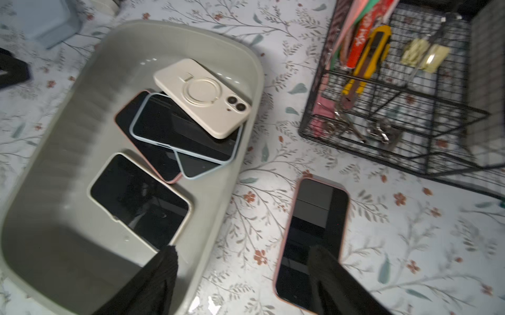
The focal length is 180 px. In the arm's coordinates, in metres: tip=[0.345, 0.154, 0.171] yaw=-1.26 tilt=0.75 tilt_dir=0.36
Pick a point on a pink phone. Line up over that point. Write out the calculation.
Pink phone: pixel (314, 218)
Where the gripper would land: (251, 227)
Offset right in the image ≈ 0.087 m
Offset up in the image ≈ 0.013 m
Image right, in the arm's axes = (cos(yaw), sin(yaw)) = (cos(-1.26), sin(-1.26)) = (0.306, -0.952)
Image up, in the arm's axes = (-sin(yaw), cos(yaw)) = (0.952, 0.306)
Move = offset right × image right + offset up × image up = 0.087 × (0.306, -0.952) + 0.013 × (0.952, 0.306) = (0.039, -0.079) m
Goal = tip + move = (0.345, 0.154) + (0.039, -0.079) = (0.384, 0.075) m
Length of the move = √(0.039² + (-0.079)²) = 0.088 m
Already lined up (within 0.02 m)? 0.088 ≥ 0.02, so no
